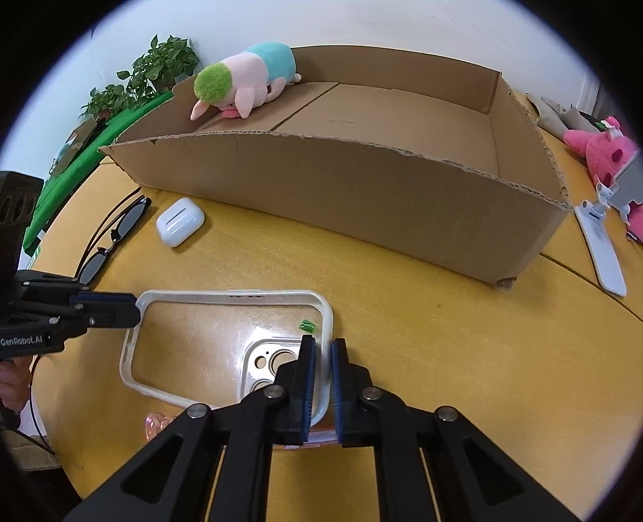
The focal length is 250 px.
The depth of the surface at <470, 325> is 12 cm.
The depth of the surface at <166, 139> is 13 cm.
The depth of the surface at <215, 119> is 31 cm.
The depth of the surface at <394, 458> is 5 cm.
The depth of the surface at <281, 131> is 25 cm.
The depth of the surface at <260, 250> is 17 cm.
